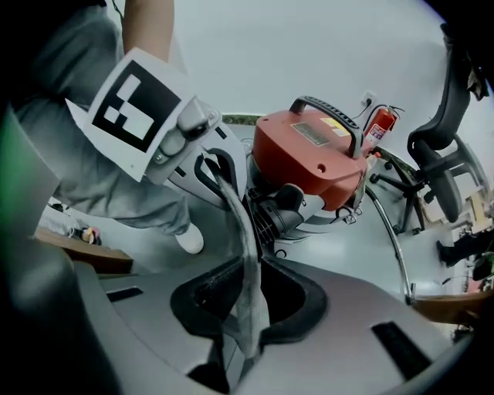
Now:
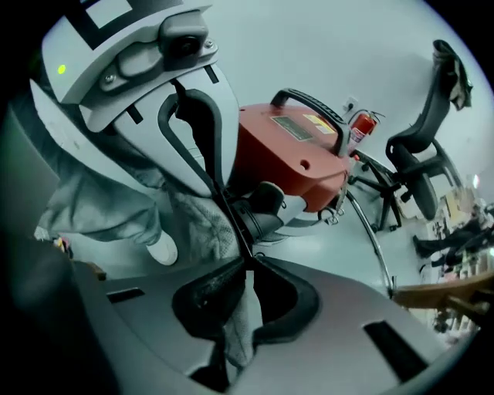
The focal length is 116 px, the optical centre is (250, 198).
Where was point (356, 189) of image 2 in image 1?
[379, 188]
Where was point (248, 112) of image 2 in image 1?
[270, 121]
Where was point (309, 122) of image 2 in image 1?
[326, 126]
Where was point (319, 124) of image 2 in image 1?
[336, 127]
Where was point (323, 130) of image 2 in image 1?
[339, 133]
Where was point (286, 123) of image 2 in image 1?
[305, 130]
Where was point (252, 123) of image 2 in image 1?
[274, 131]
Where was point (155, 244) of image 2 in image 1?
[183, 234]
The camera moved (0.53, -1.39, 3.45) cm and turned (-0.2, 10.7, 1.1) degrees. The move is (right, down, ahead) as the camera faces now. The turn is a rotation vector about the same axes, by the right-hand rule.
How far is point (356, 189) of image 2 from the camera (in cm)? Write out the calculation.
Same point in image 1: (379, 188)
Lens distortion: too large to triangulate
Estimated depth: about 72.2 cm
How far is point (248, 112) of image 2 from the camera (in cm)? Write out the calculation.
Same point in image 1: (270, 121)
Lens distortion: too large to triangulate
Estimated depth: about 14.5 cm
